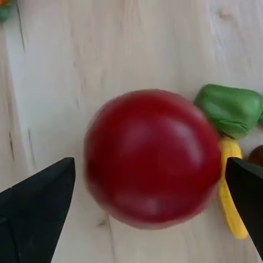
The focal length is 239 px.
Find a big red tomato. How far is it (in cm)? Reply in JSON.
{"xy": [150, 158], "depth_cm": 9.4}
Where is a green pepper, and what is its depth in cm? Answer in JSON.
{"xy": [231, 108], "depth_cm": 13.1}
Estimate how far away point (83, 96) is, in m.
0.154
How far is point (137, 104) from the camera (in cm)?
10.0
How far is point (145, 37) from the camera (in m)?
0.156
